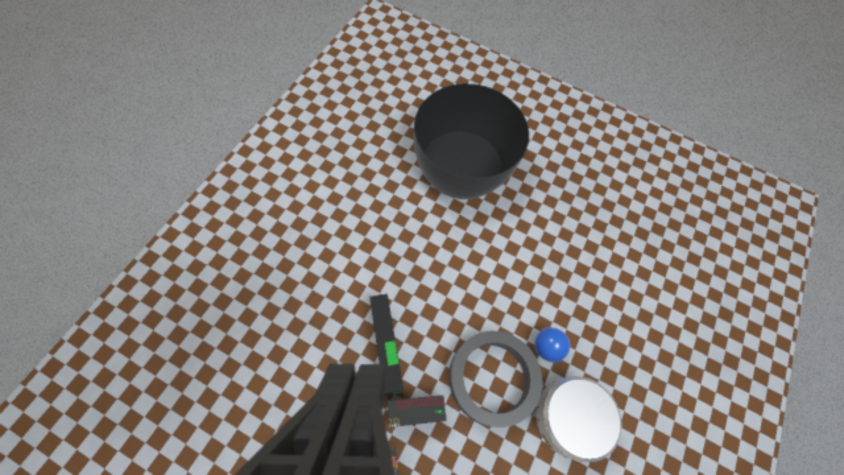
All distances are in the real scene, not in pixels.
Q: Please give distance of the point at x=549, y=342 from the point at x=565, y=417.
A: 7.9 cm
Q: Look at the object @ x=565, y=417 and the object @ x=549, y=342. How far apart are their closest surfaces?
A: 1.9 cm
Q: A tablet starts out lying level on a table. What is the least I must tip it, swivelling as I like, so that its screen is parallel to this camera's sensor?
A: 24 degrees
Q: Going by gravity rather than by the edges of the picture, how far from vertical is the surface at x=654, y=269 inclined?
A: 90 degrees
